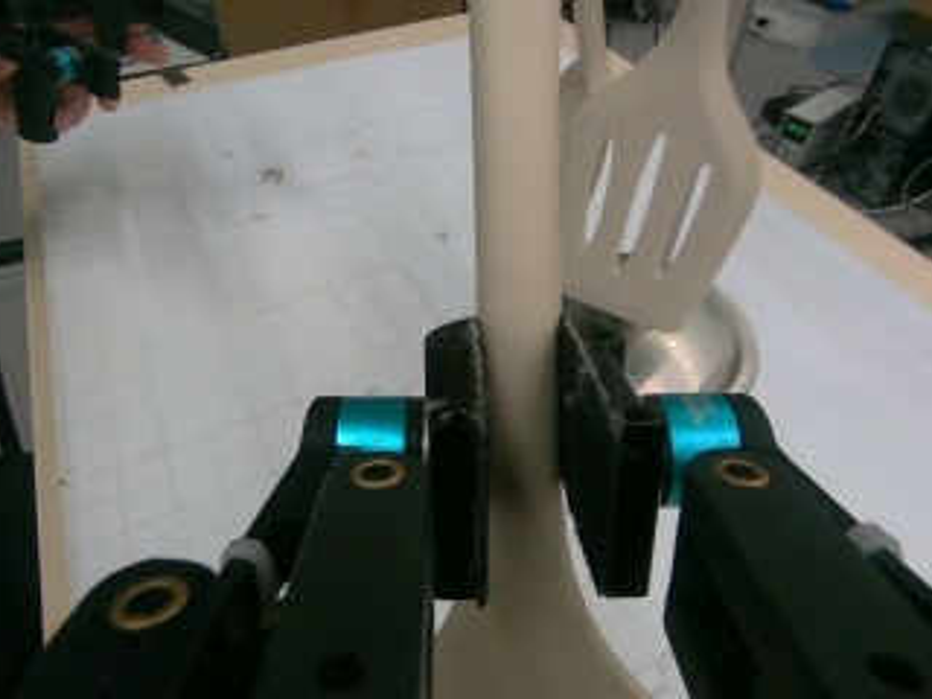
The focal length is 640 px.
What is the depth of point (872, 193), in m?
1.512
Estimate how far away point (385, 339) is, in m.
0.381
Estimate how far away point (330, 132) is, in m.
0.545
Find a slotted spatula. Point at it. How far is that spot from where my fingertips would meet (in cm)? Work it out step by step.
Where the fingertips would meet: at (505, 385), depth: about 11.2 cm
Slotted spatula: at (618, 144), depth: about 24.6 cm
Forward = object depth - fingertip depth = 24.6 - 11.2 = 13.4 cm
Right of the fingertips: about 5.5 cm
Down from the fingertips: about -8.6 cm
Straight-line distance = sqrt(forward^2 + right^2 + down^2) = sqrt(13.4^2 + 5.5^2 + (-8.6)^2) = 16.8 cm
